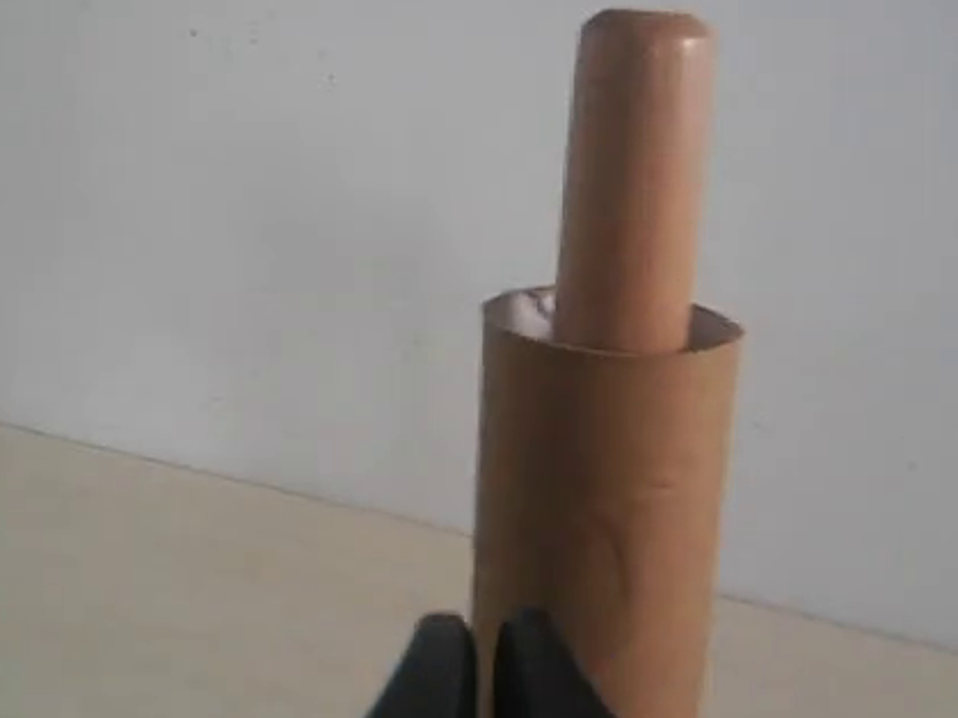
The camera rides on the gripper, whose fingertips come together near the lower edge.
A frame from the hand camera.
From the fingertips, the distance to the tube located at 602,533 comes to 0.081 metres.
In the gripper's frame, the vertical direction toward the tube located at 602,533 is down.
